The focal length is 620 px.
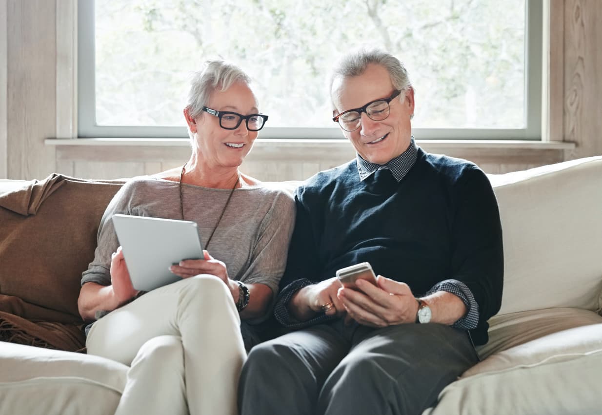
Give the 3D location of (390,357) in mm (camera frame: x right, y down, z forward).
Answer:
(180, 302, 1240)

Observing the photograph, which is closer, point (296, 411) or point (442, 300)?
point (296, 411)

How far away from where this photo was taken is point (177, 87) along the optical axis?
2.70 meters

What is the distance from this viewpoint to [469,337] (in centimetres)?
153

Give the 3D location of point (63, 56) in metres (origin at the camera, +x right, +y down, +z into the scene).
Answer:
(-1.00, -0.63, 2.60)

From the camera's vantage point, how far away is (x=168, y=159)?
260 centimetres

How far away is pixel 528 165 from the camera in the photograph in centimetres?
262

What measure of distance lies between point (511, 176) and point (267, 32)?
4.14 feet

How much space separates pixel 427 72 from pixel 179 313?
1.74 m

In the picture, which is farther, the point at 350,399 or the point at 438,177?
the point at 438,177

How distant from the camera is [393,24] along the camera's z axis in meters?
2.64

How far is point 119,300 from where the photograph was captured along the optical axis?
1.57 meters

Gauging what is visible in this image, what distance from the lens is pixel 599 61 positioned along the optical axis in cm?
256

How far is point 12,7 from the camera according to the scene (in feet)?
8.46

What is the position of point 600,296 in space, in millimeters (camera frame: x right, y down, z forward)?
(846, 250, 1737)

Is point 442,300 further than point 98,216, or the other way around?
point 98,216

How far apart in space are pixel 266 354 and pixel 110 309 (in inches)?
22.1

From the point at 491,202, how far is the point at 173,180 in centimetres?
93

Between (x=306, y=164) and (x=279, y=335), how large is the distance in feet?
3.46

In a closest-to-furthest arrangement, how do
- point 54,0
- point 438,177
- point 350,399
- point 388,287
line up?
point 350,399
point 388,287
point 438,177
point 54,0

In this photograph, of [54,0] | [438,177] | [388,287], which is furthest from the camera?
[54,0]

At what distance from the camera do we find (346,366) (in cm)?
123

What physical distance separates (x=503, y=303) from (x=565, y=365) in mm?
501
